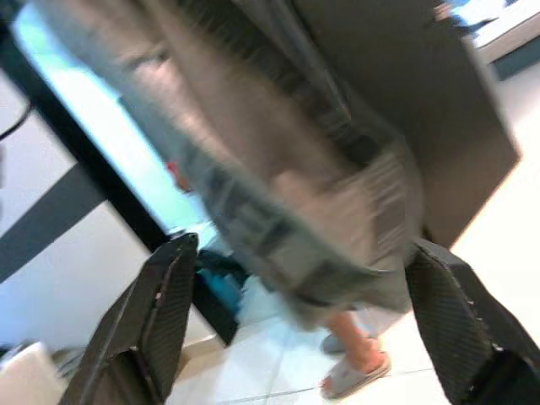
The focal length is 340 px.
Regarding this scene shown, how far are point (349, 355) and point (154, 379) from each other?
1.030 metres

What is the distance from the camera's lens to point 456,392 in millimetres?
76

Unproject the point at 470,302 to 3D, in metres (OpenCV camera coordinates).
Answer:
(0.045, 0.024, 0.076)

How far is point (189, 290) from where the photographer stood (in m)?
0.093

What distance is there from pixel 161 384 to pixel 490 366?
70 millimetres

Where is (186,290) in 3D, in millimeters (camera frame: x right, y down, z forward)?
(-23, 25, 91)

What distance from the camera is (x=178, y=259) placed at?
0.093 meters

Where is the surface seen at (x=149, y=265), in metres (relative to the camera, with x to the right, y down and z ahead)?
(-0.032, 0.018, 0.089)

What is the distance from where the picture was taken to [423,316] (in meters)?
0.094

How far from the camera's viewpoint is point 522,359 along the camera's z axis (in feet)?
0.216

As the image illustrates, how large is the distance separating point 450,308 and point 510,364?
16mm

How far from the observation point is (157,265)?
88mm

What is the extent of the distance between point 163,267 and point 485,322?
0.246ft

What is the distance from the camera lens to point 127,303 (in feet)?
0.252

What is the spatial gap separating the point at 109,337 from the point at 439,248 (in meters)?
0.088

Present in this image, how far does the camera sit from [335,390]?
3.231ft

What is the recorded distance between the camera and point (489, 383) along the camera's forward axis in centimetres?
6.8
